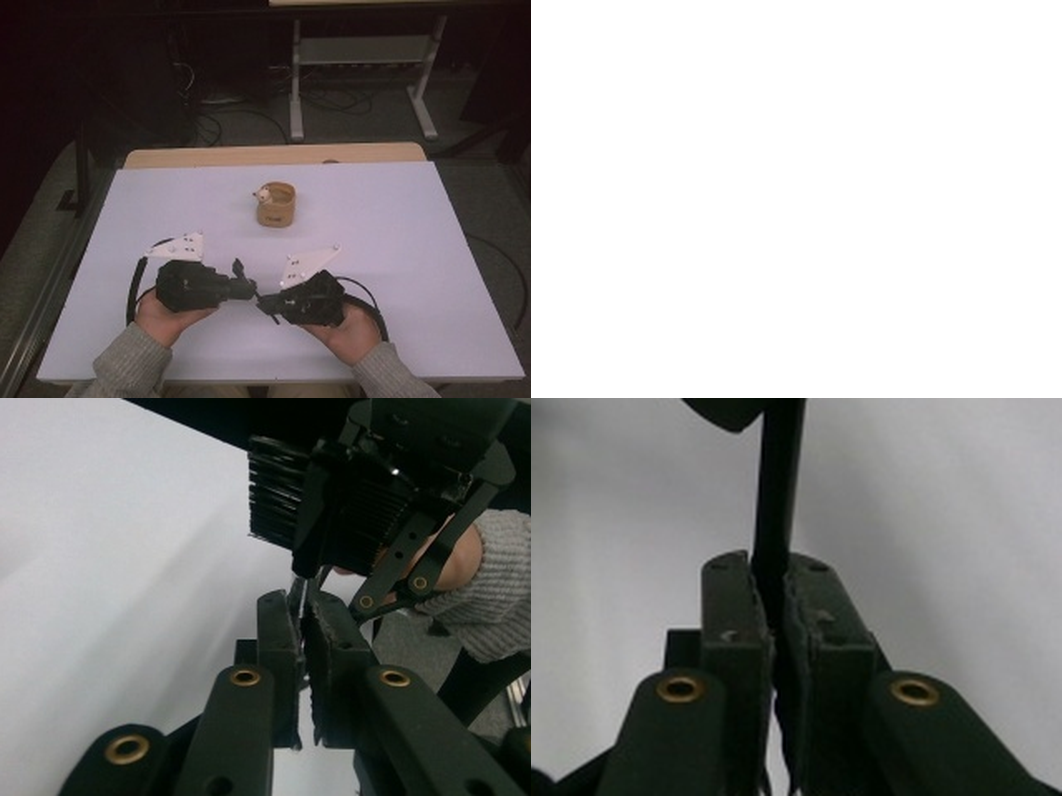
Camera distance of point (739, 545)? 234mm.
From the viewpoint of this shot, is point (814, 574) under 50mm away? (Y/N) N.
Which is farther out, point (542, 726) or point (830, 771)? Point (542, 726).
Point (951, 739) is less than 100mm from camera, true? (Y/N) Y.
